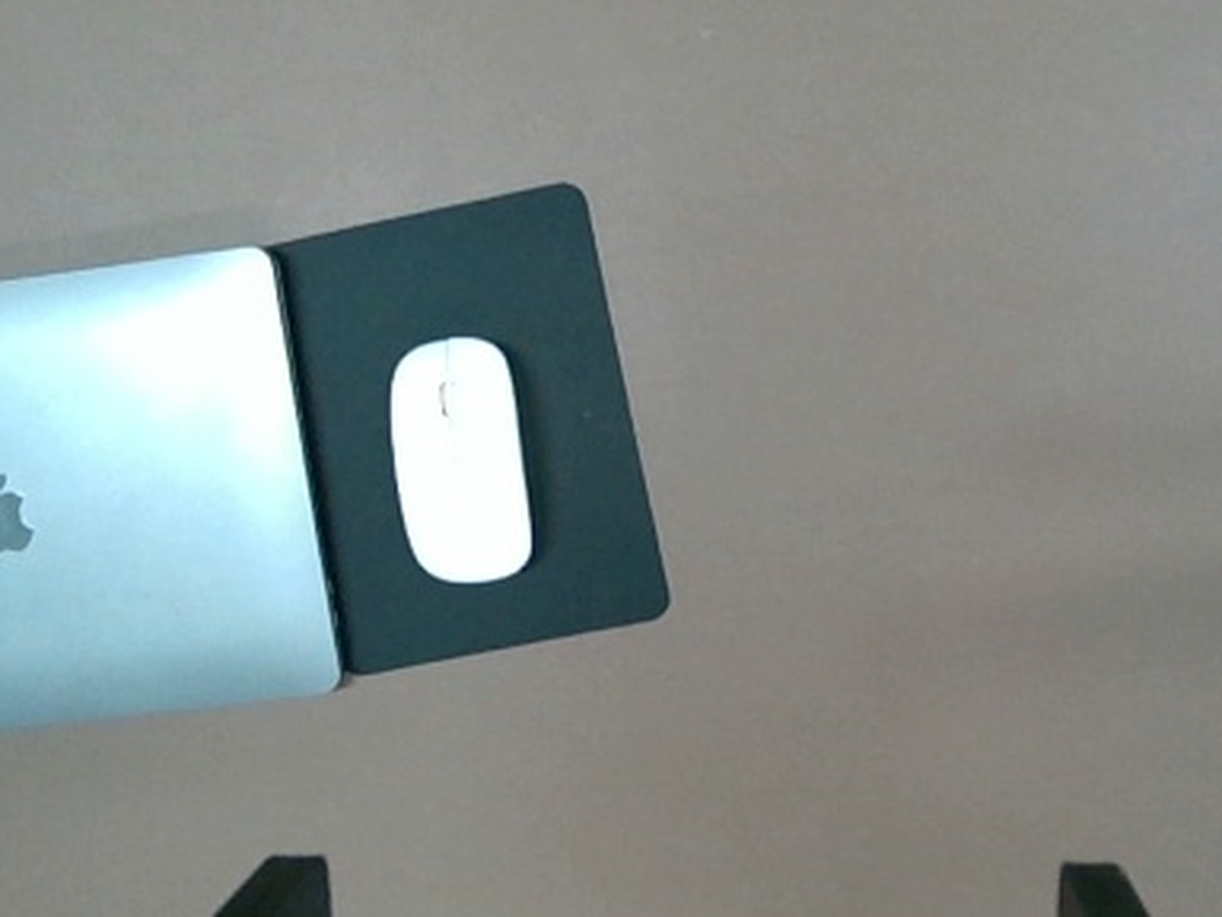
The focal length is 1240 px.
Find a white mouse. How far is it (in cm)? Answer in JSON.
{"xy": [459, 469], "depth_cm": 56.8}
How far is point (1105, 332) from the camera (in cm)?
57.1
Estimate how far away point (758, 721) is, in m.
0.592
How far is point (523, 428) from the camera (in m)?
0.579
